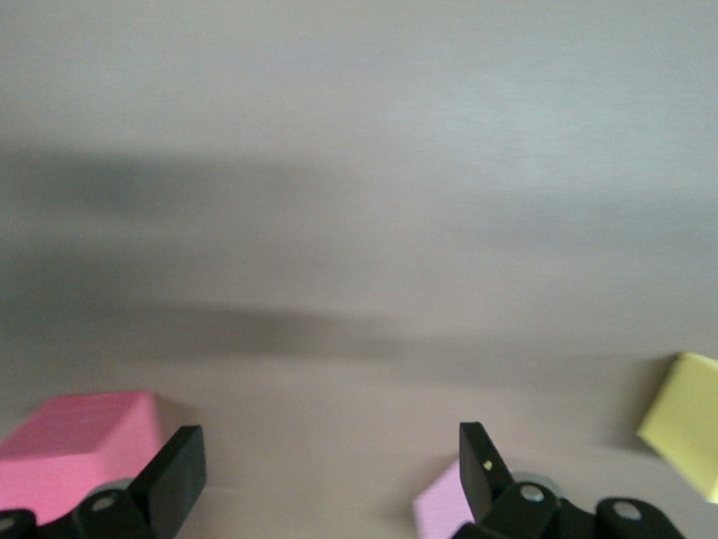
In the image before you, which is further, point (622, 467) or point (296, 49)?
point (622, 467)

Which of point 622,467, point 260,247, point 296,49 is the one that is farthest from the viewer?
point 622,467

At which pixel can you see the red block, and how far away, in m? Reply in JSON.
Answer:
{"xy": [73, 450], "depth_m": 0.212}

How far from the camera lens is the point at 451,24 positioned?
22.0 centimetres

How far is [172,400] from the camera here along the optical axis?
0.269m

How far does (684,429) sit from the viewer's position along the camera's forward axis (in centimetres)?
26.2

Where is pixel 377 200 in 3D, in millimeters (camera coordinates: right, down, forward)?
(9, -39, 242)

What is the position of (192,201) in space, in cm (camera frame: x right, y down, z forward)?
(-9.3, -3.8, 23.9)

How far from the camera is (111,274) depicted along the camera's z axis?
0.807 ft

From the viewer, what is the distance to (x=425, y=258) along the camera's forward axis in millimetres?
252

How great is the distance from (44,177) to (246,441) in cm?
19.4

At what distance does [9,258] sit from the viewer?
241 millimetres

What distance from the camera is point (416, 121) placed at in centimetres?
23.2

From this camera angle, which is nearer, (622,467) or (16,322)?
(16,322)

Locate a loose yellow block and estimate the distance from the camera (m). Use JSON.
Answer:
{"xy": [687, 421], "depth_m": 0.261}

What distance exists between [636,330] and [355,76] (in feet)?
0.747

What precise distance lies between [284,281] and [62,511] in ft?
0.520

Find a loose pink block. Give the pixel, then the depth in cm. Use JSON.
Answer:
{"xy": [443, 506], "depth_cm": 27.6}

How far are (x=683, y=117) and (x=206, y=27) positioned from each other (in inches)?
10.17

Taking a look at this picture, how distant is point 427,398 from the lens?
0.905 feet
